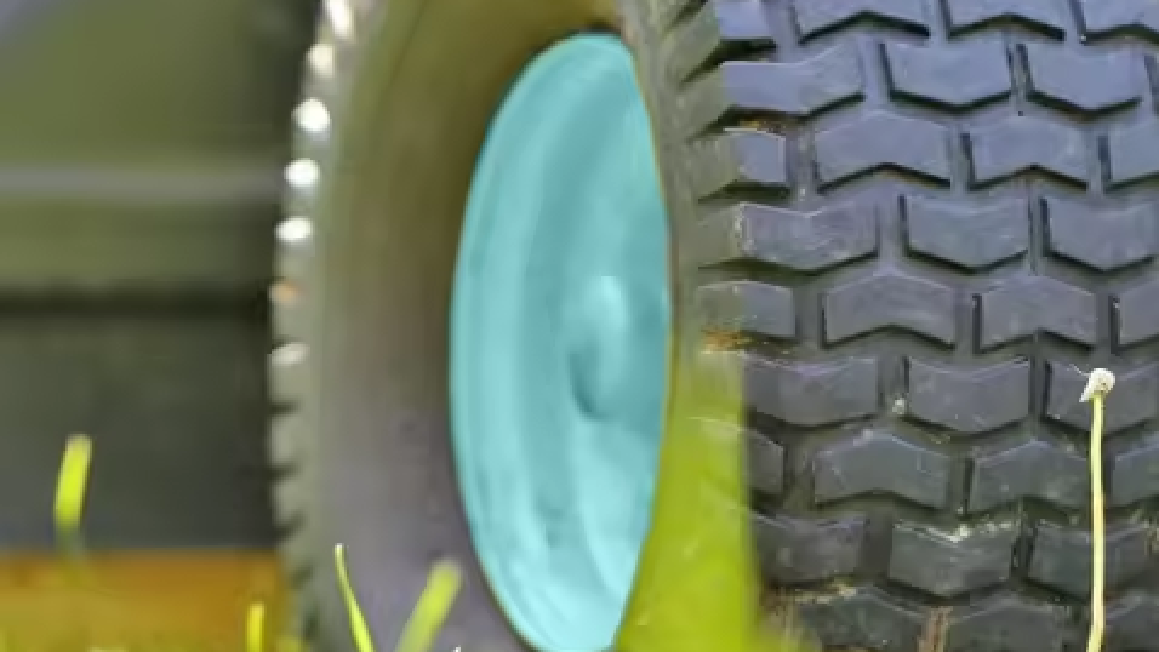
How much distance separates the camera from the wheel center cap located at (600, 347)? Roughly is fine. 101 centimetres
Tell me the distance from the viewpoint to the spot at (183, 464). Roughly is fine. 110 centimetres
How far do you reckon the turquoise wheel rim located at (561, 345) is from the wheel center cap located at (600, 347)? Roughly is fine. 4 centimetres
